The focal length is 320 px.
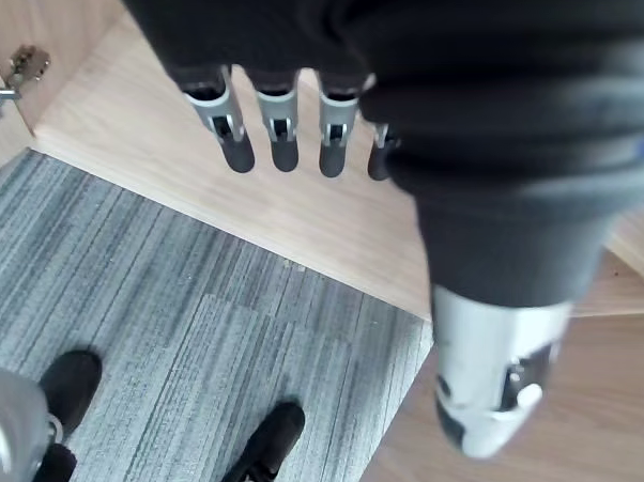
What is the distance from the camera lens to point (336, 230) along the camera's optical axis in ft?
2.099

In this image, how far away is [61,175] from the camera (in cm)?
50.1

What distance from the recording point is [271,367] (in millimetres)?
583

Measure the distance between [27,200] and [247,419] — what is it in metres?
0.473

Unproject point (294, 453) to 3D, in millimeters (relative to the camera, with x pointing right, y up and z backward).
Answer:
(-48, -375, -569)

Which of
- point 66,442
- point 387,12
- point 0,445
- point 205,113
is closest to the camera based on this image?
point 387,12

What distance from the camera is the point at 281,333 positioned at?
23.80 inches

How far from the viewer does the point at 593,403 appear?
0.467 meters

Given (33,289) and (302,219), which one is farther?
(302,219)

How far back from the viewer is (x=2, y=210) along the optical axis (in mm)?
458

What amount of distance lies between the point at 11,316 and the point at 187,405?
0.880ft

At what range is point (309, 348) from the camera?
2.046 feet

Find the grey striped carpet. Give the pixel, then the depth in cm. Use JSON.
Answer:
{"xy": [192, 343], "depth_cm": 53.2}

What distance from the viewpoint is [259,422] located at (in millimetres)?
554

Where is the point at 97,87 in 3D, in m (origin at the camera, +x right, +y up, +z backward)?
(-0.329, 0.226, -0.484)

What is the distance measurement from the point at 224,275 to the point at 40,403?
0.301 metres

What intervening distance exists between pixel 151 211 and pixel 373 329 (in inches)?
19.40
